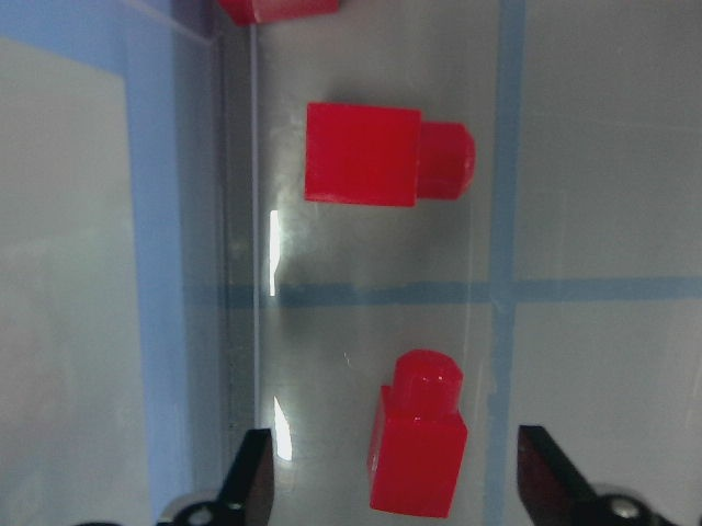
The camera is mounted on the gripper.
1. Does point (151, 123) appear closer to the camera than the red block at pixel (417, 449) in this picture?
yes
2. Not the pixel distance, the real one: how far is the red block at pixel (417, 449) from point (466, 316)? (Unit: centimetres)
I get 6.0 cm.
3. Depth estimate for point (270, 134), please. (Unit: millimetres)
Maybe 200 mm.
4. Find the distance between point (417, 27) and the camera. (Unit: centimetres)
19.3 cm or so.
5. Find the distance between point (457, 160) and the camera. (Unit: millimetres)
It's about 175 mm away.
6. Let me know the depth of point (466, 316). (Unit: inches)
It's roughly 8.6 in from the lens.
